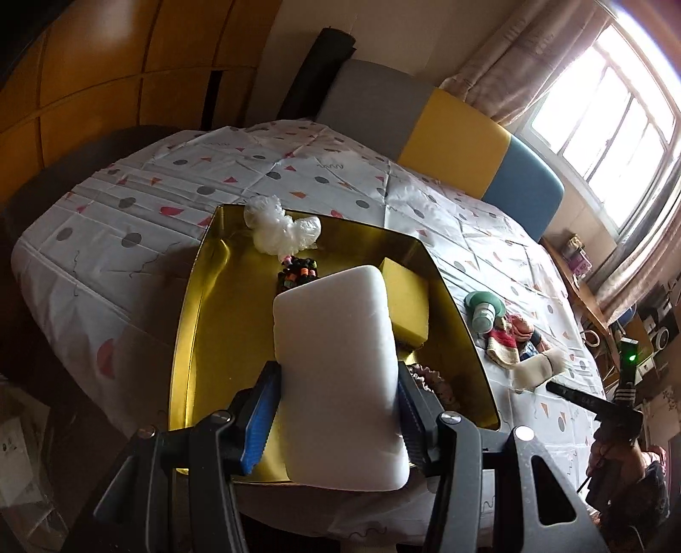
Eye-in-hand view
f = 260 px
Comparing how far pixel (x=370, y=195) and pixel (x=147, y=273) are from the camera, the farther is pixel (x=370, y=195).
Comparing how far pixel (x=504, y=266) and pixel (x=147, y=164) are from the camera, the farther is pixel (x=504, y=266).
Comparing how far pixel (x=218, y=289) and pixel (x=306, y=101) are from the camera, the farther is pixel (x=306, y=101).
In the real scene, pixel (x=306, y=101) and pixel (x=419, y=242) are separated by 95 centimeters, point to point.
Relative to the camera, pixel (x=419, y=242) sits at a depth of 35 centimeters.
